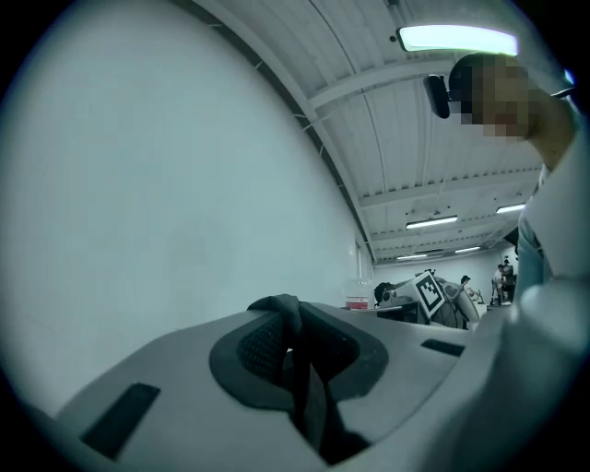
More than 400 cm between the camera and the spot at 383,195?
no

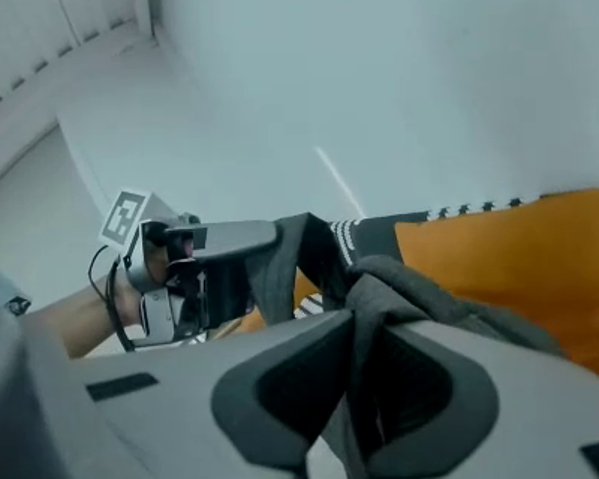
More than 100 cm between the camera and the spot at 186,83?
yes

